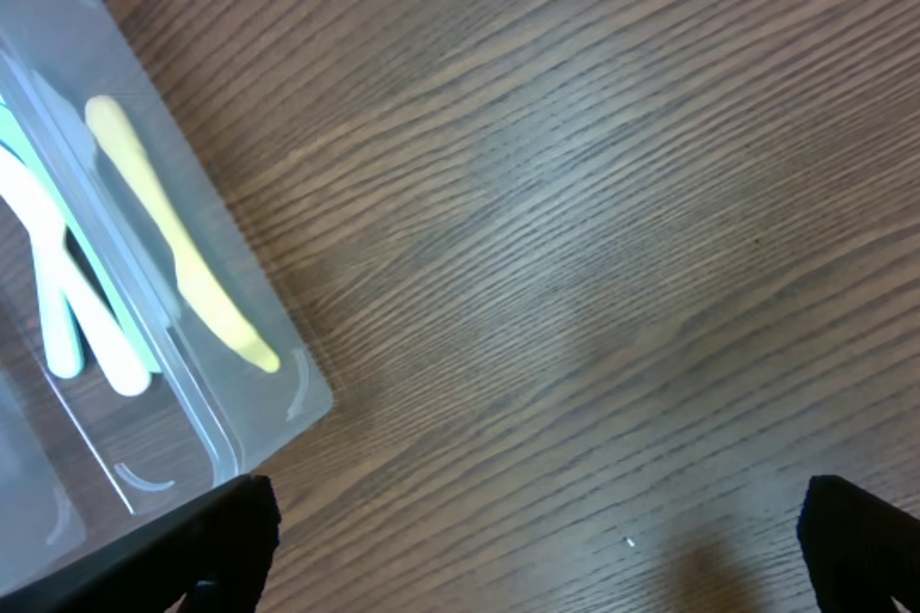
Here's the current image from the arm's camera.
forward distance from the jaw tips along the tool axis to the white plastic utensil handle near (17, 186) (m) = 0.233
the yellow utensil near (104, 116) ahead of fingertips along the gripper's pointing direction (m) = 0.239
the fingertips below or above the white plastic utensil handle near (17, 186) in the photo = below
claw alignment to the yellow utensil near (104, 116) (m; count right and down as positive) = -0.232, -0.041
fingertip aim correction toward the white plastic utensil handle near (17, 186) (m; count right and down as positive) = -0.289, -0.004
